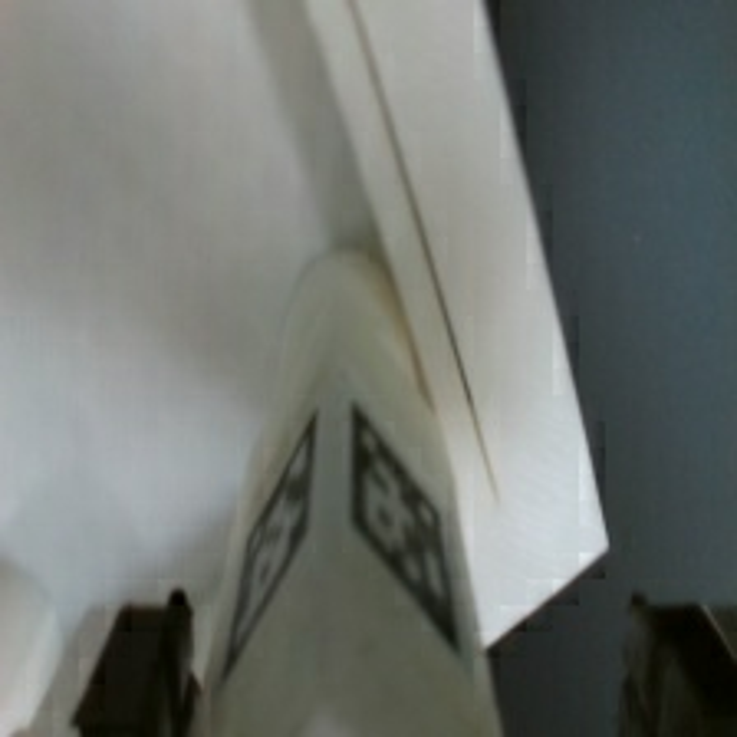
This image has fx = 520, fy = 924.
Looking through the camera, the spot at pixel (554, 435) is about 11 cm away.
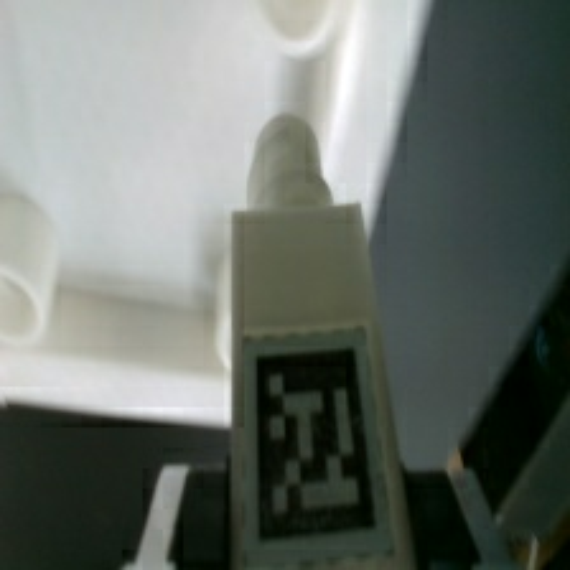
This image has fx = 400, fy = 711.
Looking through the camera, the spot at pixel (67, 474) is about 30 cm away.
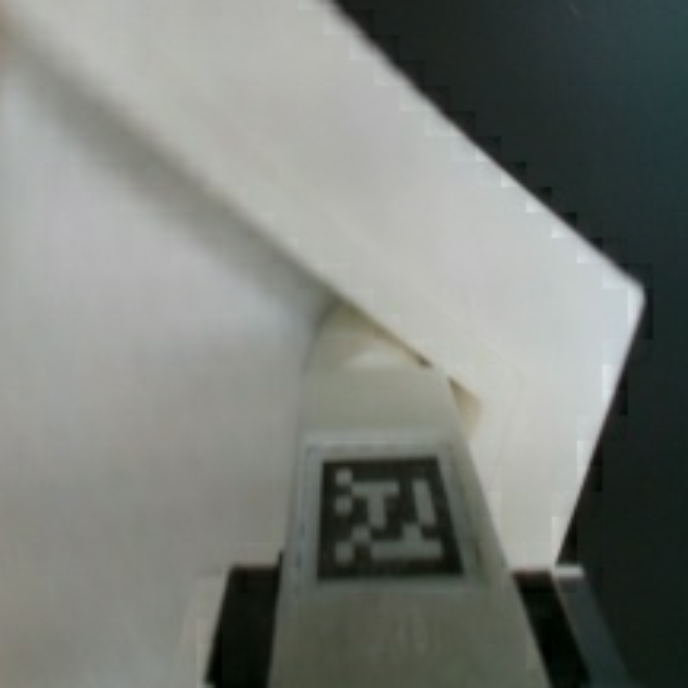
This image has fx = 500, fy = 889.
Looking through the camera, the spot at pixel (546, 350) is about 11 cm away.
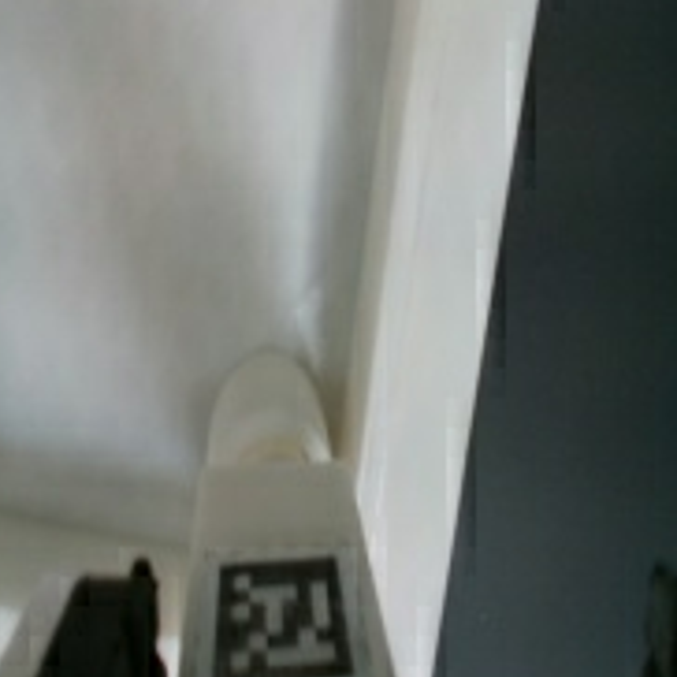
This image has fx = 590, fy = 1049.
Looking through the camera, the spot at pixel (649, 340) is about 18 cm away.
